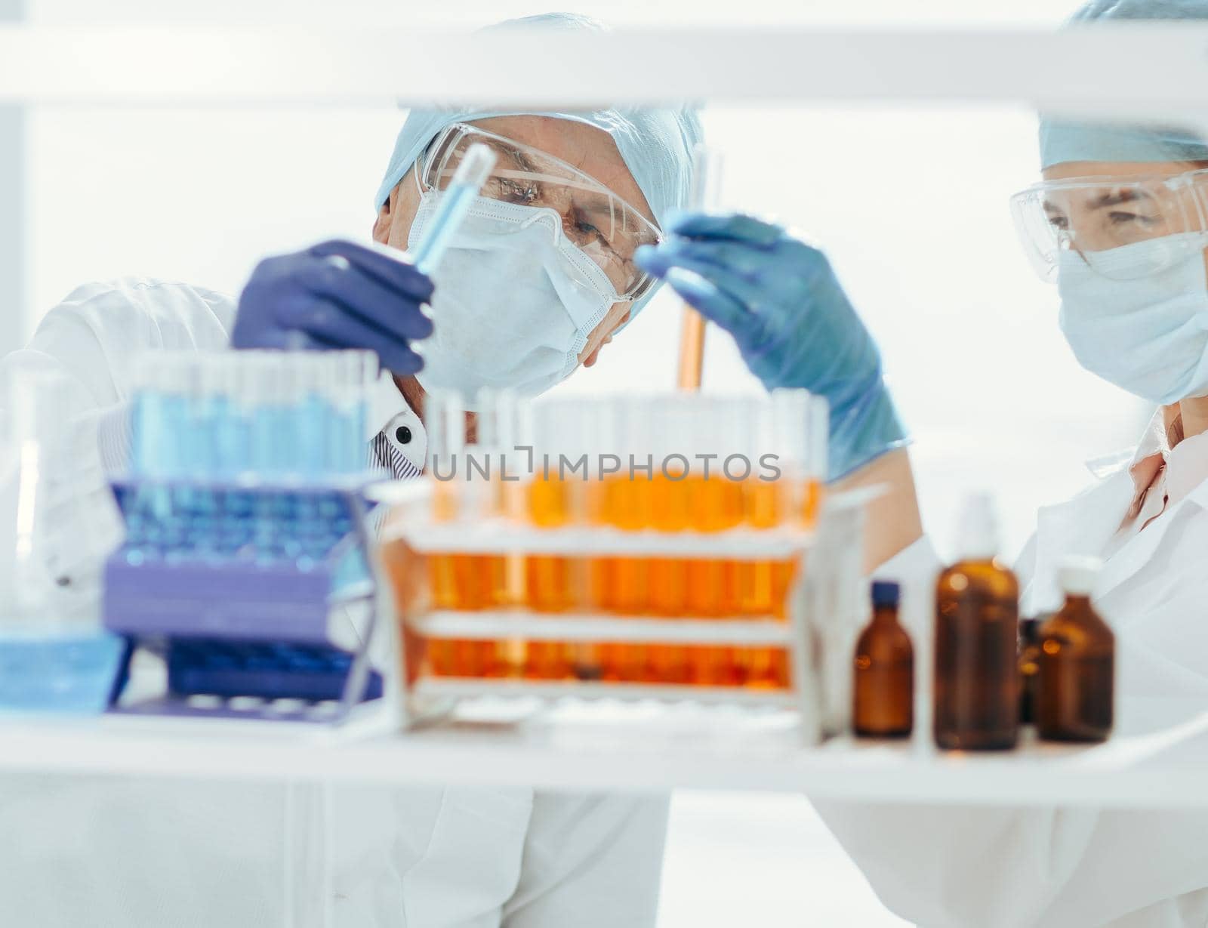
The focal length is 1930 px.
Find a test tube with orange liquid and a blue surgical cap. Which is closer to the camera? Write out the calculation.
Test tube with orange liquid: at (504, 507), depth: about 96.6 cm
Blue surgical cap: at (627, 127), depth: about 147.2 cm
Comparison: 96.6 < 147.2
Closer: test tube with orange liquid
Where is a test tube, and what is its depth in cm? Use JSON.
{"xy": [692, 317], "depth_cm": 105.2}
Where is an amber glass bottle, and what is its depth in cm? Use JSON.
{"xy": [976, 640], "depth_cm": 92.7}
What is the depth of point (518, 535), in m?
0.934
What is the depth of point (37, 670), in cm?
95.9
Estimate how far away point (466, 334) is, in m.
1.432
